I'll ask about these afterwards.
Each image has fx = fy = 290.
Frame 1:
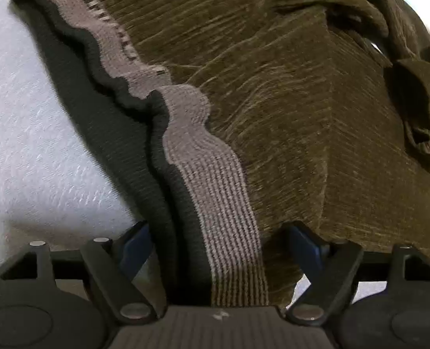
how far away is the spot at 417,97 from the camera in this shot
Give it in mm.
290 mm

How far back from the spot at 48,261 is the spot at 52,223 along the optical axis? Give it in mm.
67 mm

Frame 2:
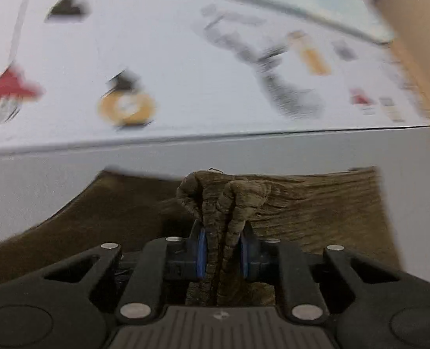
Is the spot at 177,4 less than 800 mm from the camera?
Yes

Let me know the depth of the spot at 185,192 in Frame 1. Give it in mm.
130 mm

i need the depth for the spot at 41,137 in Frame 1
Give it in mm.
151 mm

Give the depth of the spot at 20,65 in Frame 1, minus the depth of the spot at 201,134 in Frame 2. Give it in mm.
-137 mm

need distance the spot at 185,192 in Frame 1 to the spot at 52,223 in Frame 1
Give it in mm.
84 mm

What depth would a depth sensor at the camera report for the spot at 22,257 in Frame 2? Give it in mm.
145 mm

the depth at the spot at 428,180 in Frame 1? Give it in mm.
321 mm

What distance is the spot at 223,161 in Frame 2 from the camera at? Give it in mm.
280 mm

